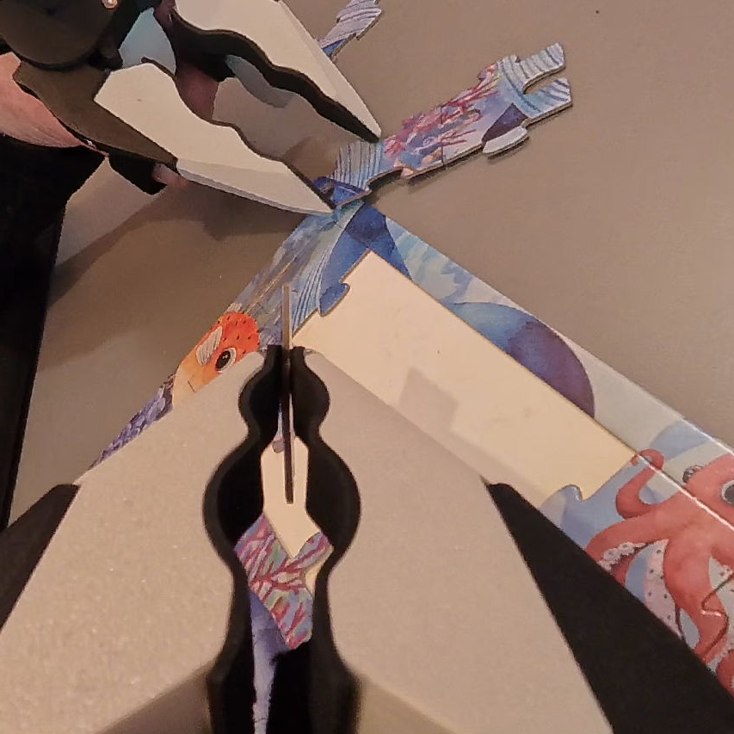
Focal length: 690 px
Question: What distance separates the point at 176,638 from the camera?
Answer: Roughly 69 millimeters.

Question: What's the distance between the point at 270,165 and the point at 341,667?
Answer: Roughly 241 millimeters.

Question: So how far is the point at 181,169 from the point at 176,638?
Answer: Roughly 239 millimeters.

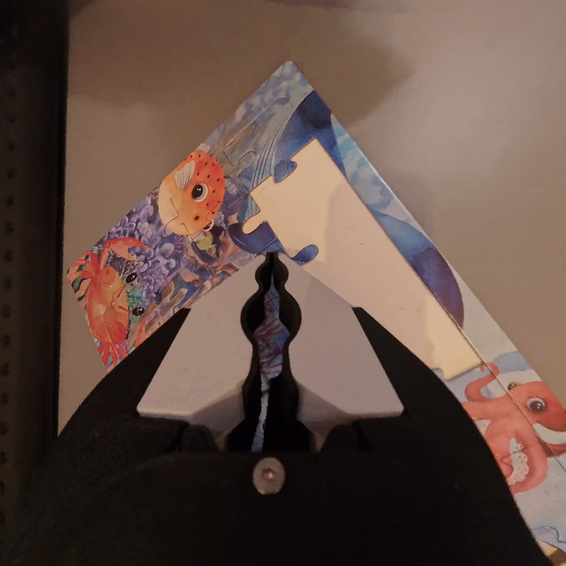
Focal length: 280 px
Question: What distance separates the puzzle at 191,237 from the camera?
Answer: Roughly 178 millimeters.

Question: What's the distance between the point at 323,231 and the puzzle at 191,237?
Answer: Roughly 85 millimeters.

Question: So how far is the point at 249,376 from the point at 441,281?
Answer: Roughly 104 millimeters.

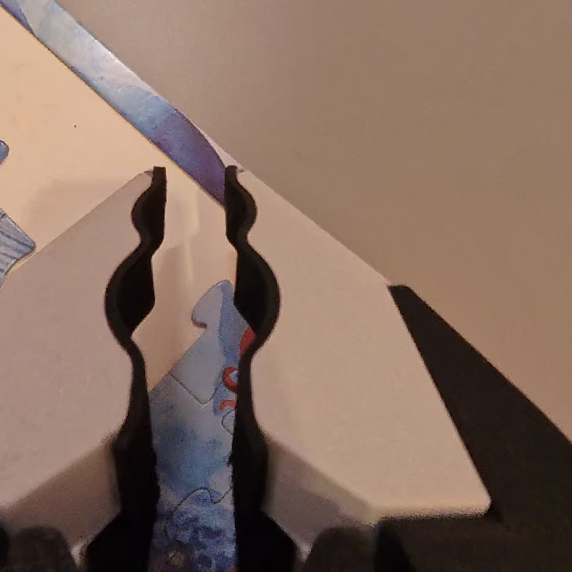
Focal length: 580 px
Question: What distance separates the point at 220,238 from the camera?
Answer: Roughly 176 millimeters.

Question: What's the distance between the point at 466,171 and the puzzle tray at 27,92?
Answer: Roughly 141 millimeters.

Question: So how far is the point at 493,442 from the point at 283,17?
Answer: Roughly 156 millimeters.

